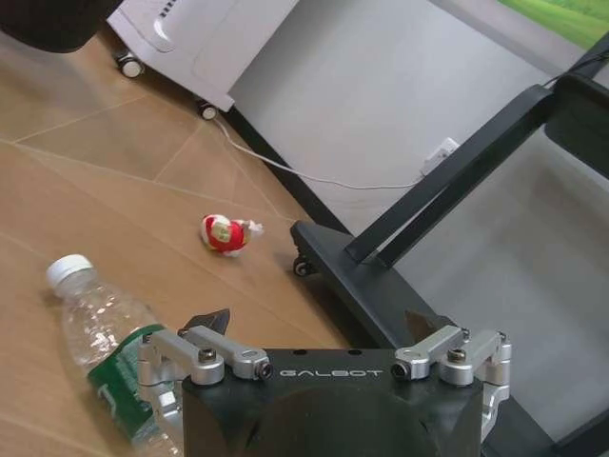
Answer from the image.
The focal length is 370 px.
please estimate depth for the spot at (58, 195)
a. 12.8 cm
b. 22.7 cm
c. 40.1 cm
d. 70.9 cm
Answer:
c
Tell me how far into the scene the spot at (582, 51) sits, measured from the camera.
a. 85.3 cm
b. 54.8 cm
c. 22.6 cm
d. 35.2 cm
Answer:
a
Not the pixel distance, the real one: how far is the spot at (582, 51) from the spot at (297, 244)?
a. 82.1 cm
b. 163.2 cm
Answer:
a
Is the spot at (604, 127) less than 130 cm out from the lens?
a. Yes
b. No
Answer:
a
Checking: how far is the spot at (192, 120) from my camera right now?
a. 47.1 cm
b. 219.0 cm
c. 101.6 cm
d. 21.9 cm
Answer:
c
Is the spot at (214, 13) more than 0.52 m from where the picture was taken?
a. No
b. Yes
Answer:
b
